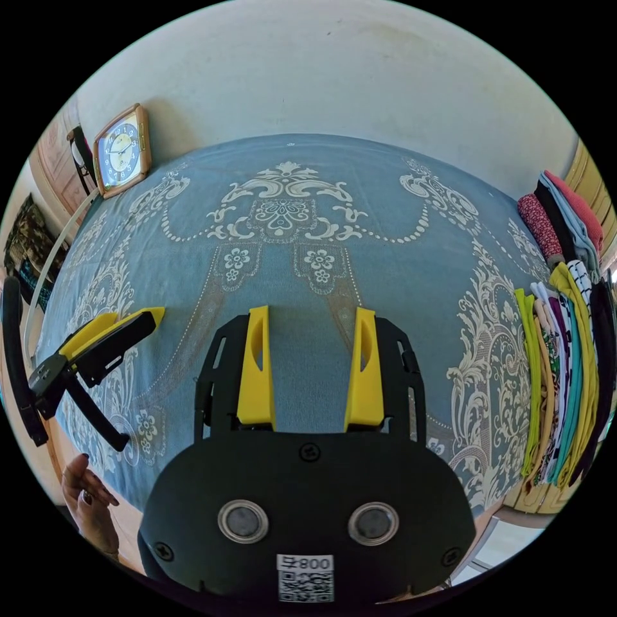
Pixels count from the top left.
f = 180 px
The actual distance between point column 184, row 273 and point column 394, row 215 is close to 17.6 inches.
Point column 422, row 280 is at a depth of 10.8 inches.
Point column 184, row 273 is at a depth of 10.9 inches.
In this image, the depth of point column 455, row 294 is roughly 10.4 inches.
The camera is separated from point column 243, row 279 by 10.7 inches.
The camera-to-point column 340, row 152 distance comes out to 18.4 inches.
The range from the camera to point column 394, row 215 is 13.4 inches.
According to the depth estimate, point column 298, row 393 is 8.2 inches from the camera.
